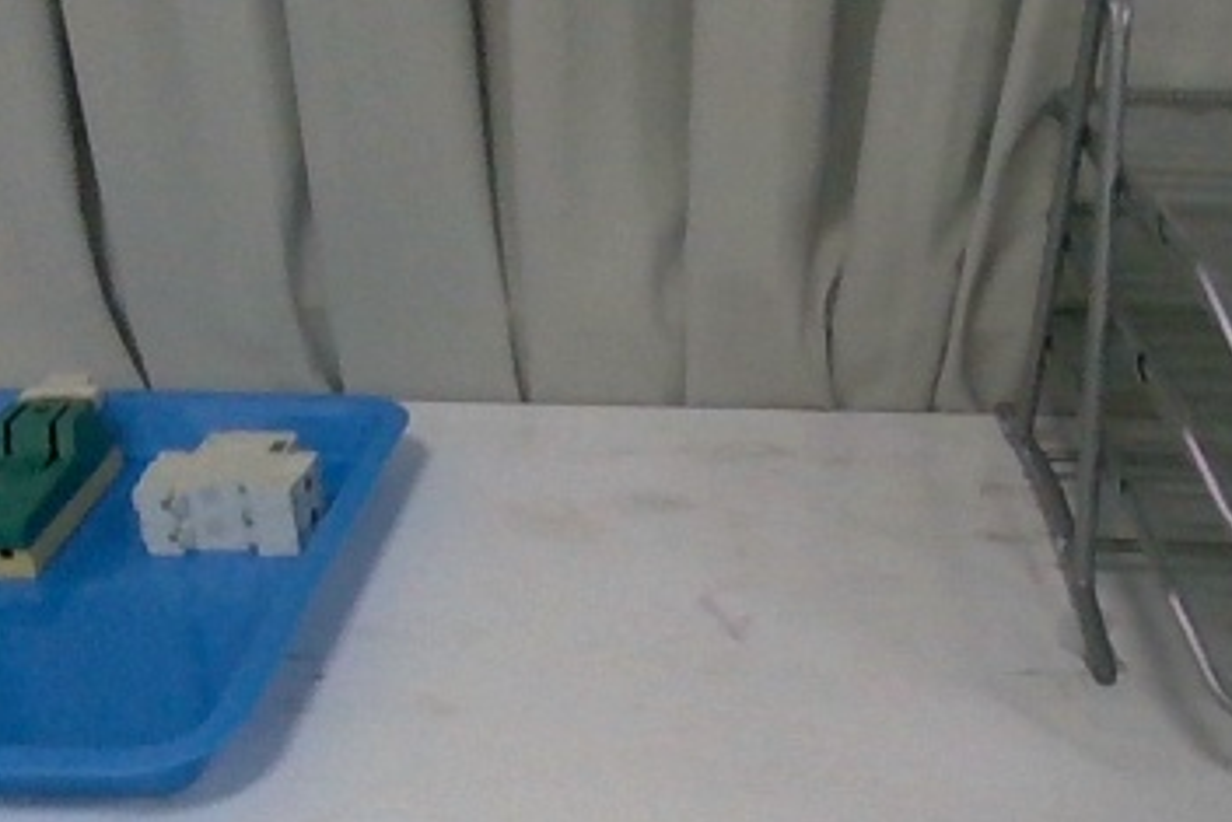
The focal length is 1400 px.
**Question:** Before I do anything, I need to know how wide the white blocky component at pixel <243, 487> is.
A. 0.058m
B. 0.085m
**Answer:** B

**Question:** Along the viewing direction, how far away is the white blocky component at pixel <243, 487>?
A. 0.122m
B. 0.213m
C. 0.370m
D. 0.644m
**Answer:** D

